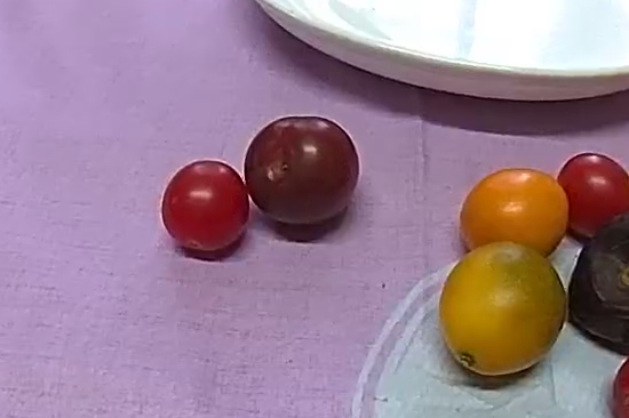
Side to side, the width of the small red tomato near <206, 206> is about 3 centimetres.
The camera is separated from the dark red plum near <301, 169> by 23 centimetres.
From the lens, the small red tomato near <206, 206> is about 23 centimetres away.
